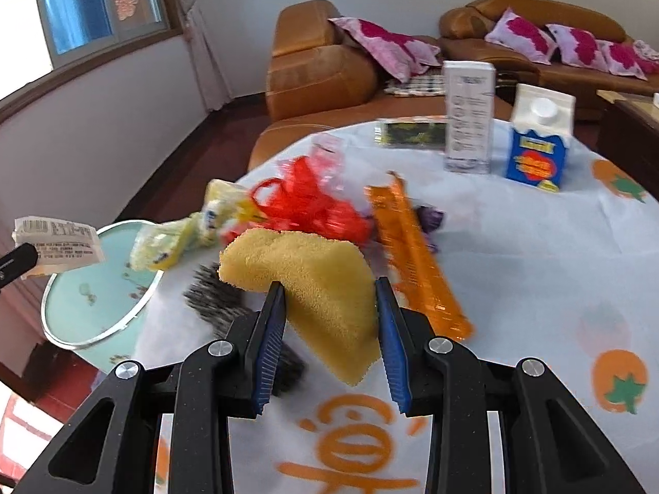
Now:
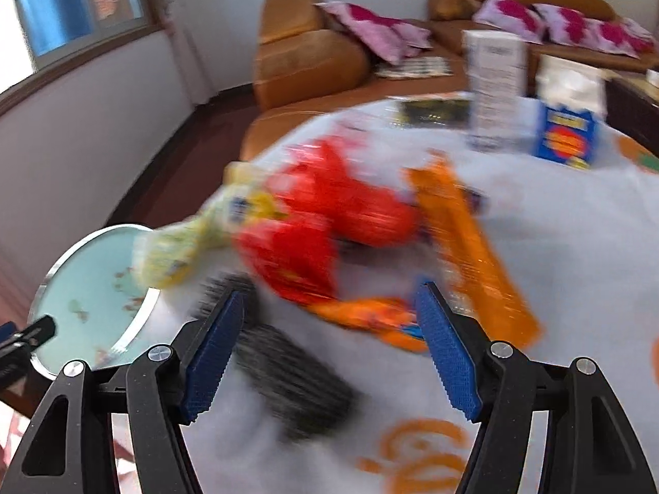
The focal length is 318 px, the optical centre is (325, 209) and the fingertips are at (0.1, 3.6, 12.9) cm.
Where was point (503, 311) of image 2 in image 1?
[435, 311]
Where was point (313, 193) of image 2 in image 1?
[283, 203]
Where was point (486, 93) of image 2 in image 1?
[459, 119]
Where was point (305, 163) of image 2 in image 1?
[282, 179]
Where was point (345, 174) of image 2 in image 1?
[316, 188]
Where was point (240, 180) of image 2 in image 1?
[212, 194]
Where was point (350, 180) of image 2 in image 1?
[319, 193]
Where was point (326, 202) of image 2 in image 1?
[295, 211]
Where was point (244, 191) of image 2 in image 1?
[215, 204]
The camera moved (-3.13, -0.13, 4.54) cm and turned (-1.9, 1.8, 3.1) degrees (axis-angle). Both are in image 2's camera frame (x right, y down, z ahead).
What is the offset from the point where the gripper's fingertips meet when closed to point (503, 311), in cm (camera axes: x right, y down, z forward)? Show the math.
Same point in image 1: (435, 311)
Lens distortion: too large to triangulate
Depth by eye ~ 15.5 cm
Right of the camera ~ 10.2 cm
Down from the camera ~ 5.8 cm
Offset = (right, down, depth) - fingertips = (10.2, 5.8, 15.5) - (0.1, 3.6, 12.9) = (10.1, 2.2, 2.6) cm
Would closing now pinch that exact spot? no
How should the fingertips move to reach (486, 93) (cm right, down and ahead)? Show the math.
Same point in image 1: (459, 119)
Lens distortion: too large to triangulate
Depth by eye ~ 27.8 cm
Right of the camera ~ 16.4 cm
Down from the camera ~ -11.8 cm
Offset = (right, down, depth) - fingertips = (16.4, -11.8, 27.8) - (0.1, 3.6, 12.9) = (16.3, -15.4, 14.9) cm
Would closing now pinch that exact spot? no
